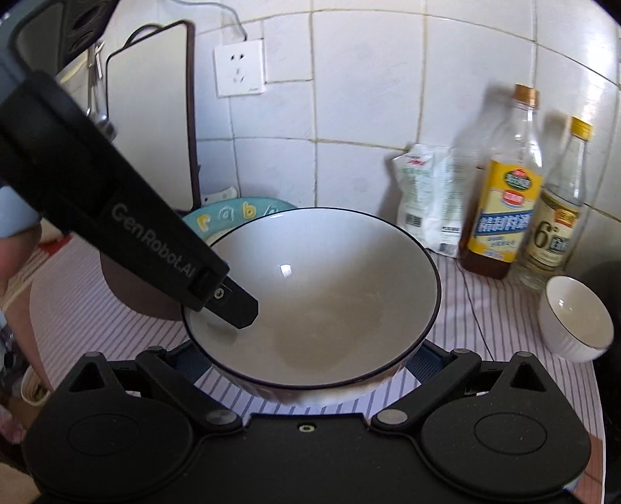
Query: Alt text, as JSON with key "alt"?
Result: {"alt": "A robot gripper at the edge of a large bowl on a kitchen counter, with bottles and a small cup nearby"}
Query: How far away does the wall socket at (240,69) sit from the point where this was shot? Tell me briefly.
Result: Roughly 351 mm from the viewpoint.
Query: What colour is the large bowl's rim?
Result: Dark, nearly black
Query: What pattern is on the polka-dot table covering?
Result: It's striped, not polka-dot
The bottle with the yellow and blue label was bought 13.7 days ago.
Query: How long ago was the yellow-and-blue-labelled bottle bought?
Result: 13.7 days ago
